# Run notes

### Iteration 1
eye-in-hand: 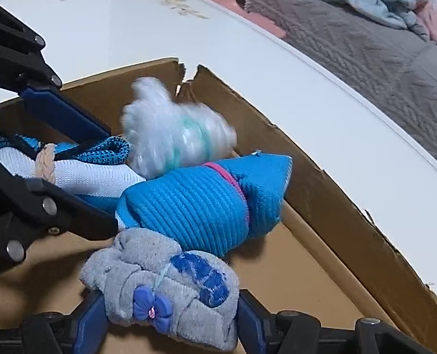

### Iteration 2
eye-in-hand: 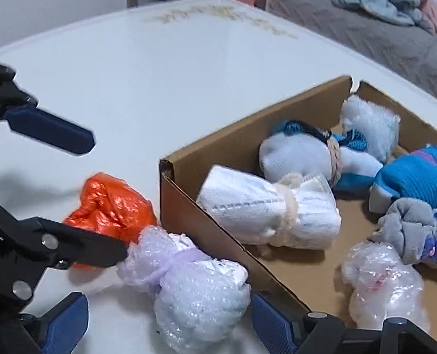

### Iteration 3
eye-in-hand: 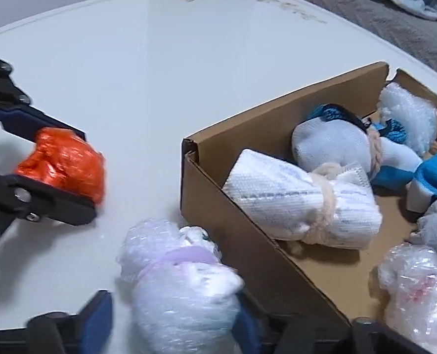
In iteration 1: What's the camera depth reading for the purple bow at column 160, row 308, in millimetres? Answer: 128 mm.
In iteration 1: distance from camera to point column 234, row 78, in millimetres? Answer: 347 mm.
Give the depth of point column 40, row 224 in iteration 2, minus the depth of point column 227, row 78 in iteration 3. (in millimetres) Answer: -193 mm.
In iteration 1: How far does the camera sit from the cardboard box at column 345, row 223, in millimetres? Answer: 201 mm.
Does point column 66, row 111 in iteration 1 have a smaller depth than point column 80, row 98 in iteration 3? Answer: Yes.
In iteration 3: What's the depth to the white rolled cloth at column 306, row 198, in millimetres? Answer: 175 mm.
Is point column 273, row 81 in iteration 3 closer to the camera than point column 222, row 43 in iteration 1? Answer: Yes.
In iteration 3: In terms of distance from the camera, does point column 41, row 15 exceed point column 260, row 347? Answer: Yes.
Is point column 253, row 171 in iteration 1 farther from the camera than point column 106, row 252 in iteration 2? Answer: Yes.
